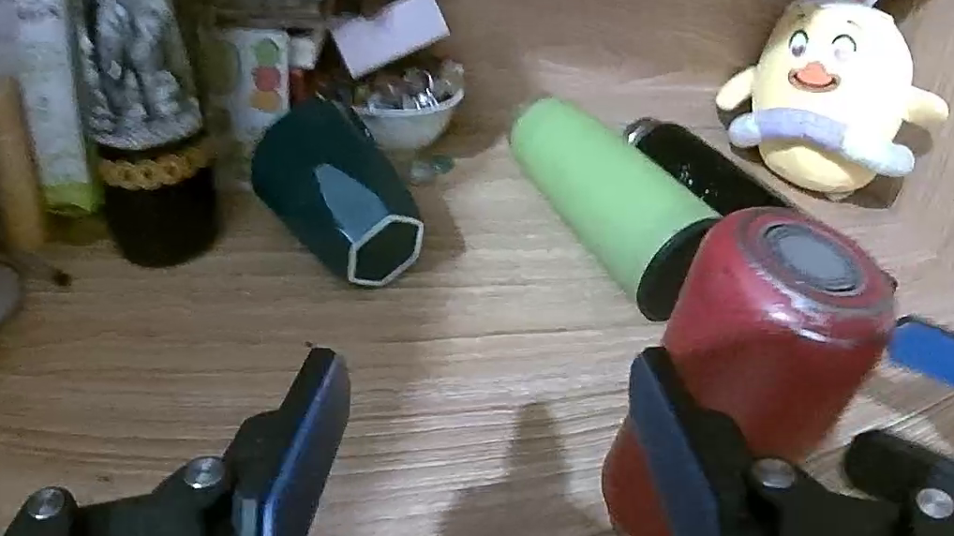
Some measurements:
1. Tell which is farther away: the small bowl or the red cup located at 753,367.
The farther one is the small bowl.
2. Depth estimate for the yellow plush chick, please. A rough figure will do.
Maybe 41 centimeters.
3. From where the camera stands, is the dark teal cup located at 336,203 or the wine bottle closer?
That would be the wine bottle.
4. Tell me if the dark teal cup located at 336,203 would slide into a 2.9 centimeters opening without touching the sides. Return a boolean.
false
